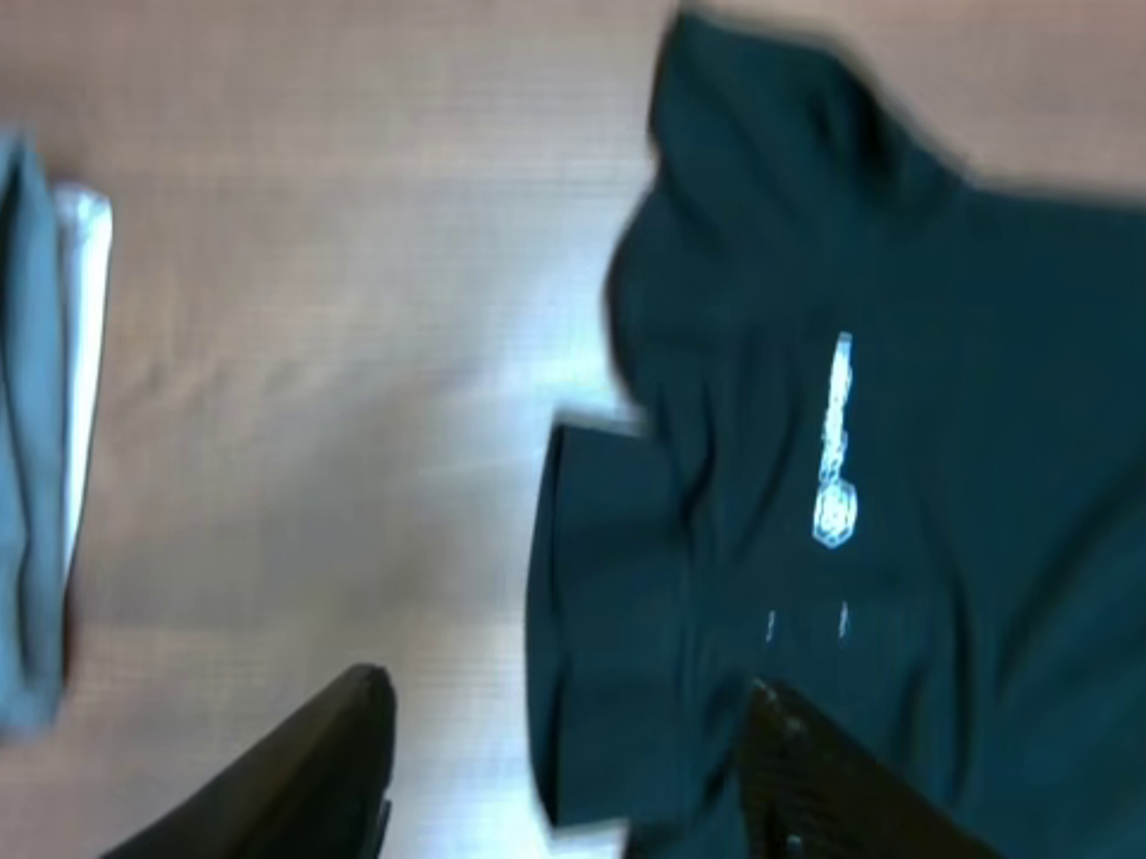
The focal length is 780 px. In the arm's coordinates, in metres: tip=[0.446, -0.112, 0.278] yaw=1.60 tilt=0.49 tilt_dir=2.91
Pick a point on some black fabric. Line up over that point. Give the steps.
Black fabric: at (1056, 633)
Going straight down, the gripper lands at: (489, 507)
Gap right in the image ≈ 0.301 m
Gap up in the image ≈ -0.066 m
Image right, in the arm's axes = (cos(yaw), sin(yaw)) = (cos(1.60), sin(1.60)) = (-0.029, 1.000)
Image up, in the arm's axes = (-sin(yaw), cos(yaw)) = (-1.000, -0.029)
Move = gap right · image right + gap up · image up = 0.301 · (-0.029, 1.000) + (-0.066) · (-1.000, -0.029) = (0.057, 0.303) m
New position = tip + move = (0.446, -0.112) + (0.057, 0.303) = (0.503, 0.191) m
Length of the move = √(0.057² + 0.303²) = 0.308 m
Lined up to begin with (within 0.02 m)? 0.308 ≥ 0.02, so no
